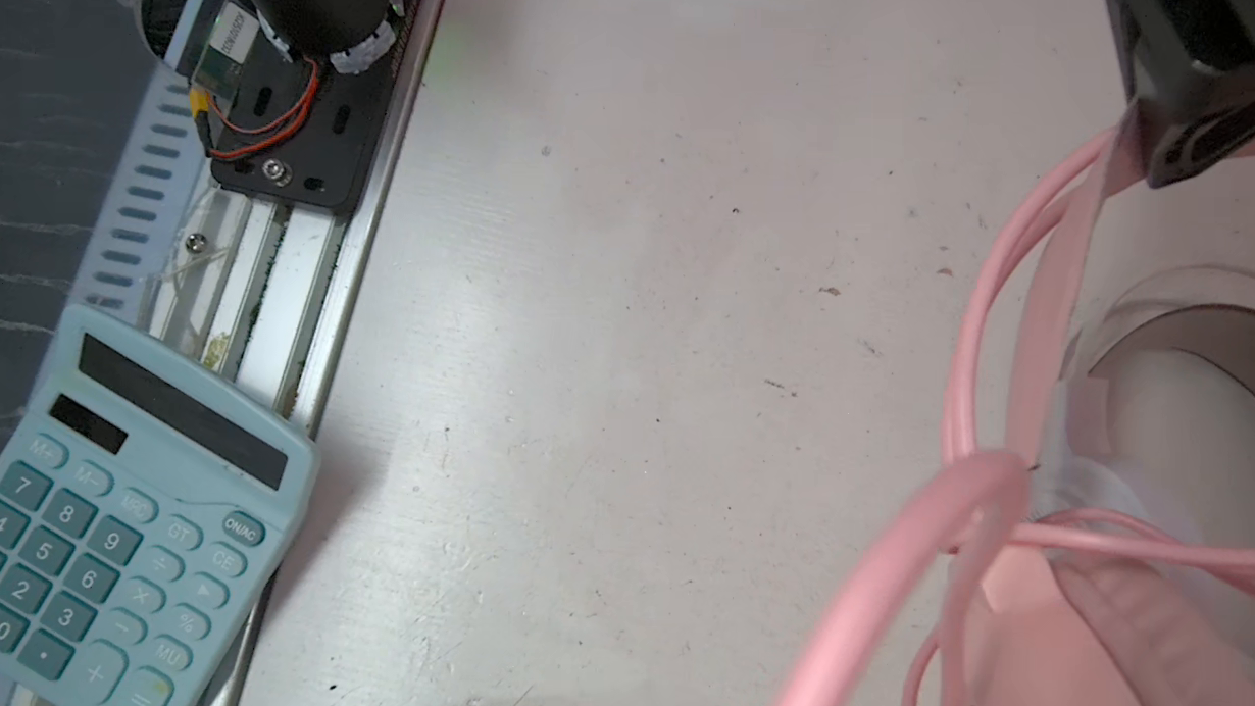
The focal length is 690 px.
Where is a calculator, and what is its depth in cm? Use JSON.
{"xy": [111, 553], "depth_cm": 29.1}
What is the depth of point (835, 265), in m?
0.36
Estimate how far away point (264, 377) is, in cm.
33.3
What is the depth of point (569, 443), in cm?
33.8
